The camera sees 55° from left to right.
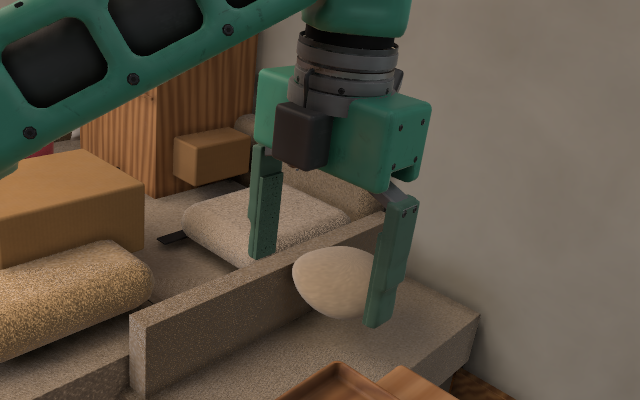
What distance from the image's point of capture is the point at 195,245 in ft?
6.795

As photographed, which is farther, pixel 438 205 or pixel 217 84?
pixel 217 84

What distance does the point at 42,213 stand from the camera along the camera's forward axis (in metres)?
1.547

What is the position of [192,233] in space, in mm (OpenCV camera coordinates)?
(-414, 109, 1984)

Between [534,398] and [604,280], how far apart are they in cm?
50.1

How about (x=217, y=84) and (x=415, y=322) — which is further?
(x=217, y=84)

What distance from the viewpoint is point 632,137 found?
64.56 inches

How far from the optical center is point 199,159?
2275mm

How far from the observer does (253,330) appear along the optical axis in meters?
1.775

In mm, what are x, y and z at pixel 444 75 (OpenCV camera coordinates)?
(400, -400, 1966)

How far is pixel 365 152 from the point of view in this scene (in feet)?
1.193

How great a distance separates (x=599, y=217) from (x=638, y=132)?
26.3 centimetres

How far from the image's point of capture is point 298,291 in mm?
1698

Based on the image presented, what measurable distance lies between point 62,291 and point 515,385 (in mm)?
1462

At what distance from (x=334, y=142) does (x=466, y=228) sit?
1.738 meters

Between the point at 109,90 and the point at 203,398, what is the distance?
140.5 centimetres

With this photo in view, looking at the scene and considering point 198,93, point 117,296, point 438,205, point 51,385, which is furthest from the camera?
point 198,93

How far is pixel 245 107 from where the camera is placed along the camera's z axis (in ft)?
8.360

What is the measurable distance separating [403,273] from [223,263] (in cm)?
162.9

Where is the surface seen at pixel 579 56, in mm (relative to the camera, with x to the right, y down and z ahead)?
(713, -394, 1681)

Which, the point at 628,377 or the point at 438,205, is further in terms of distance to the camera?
the point at 438,205

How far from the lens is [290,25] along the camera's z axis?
92.46 inches

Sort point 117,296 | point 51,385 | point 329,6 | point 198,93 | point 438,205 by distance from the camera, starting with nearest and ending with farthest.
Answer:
point 329,6 → point 51,385 → point 117,296 → point 438,205 → point 198,93
